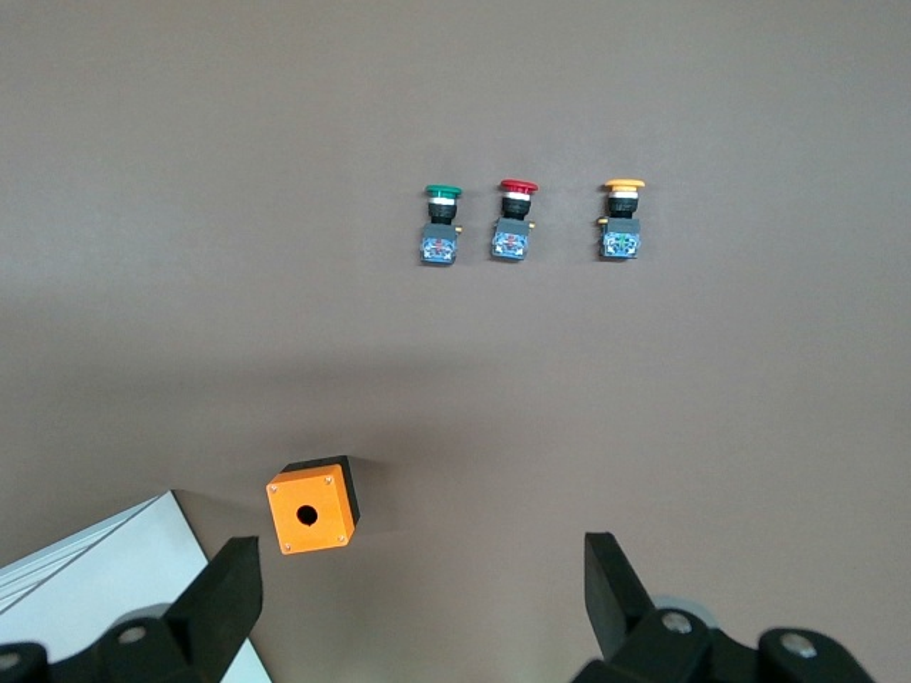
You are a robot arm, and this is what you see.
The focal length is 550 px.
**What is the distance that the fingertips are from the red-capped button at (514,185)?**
The gap is 44.7 cm.

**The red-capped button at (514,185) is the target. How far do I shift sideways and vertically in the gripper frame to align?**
The gripper should go 7.0 cm to the right and 17.1 cm up.

